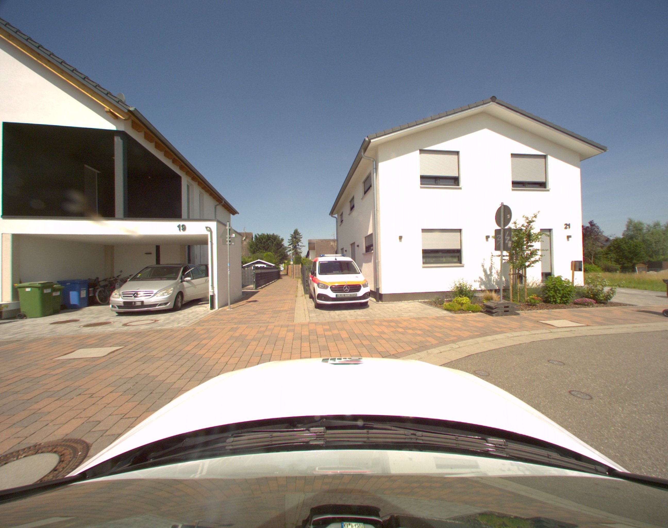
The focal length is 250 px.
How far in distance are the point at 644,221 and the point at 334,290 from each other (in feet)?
253

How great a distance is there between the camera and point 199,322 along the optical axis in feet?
20.7

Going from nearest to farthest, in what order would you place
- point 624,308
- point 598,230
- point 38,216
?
point 624,308 < point 38,216 < point 598,230

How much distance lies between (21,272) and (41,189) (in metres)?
3.03

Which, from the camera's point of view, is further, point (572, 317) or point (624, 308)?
point (624, 308)

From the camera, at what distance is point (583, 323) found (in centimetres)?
581

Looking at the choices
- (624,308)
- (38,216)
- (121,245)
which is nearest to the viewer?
(624,308)

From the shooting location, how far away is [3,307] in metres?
7.26

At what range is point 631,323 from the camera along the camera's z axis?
569 centimetres

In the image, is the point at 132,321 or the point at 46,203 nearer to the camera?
the point at 132,321

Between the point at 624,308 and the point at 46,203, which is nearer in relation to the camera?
the point at 624,308

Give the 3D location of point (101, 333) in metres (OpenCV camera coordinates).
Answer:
(-5.19, 1.54, 5.47)

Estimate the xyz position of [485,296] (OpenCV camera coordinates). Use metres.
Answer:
(5.00, 1.13, 8.50)

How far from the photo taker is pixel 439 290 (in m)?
9.60

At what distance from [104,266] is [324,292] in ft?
36.3

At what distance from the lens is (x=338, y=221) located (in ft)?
67.1

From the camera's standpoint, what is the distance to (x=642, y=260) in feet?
149

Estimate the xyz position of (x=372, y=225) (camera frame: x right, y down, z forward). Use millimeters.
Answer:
(1407, -1487, 10274)

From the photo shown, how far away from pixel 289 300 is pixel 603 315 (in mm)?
9846

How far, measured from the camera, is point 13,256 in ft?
25.0

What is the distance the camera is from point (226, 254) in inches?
385

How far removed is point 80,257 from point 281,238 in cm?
3656

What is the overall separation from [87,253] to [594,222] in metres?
62.0
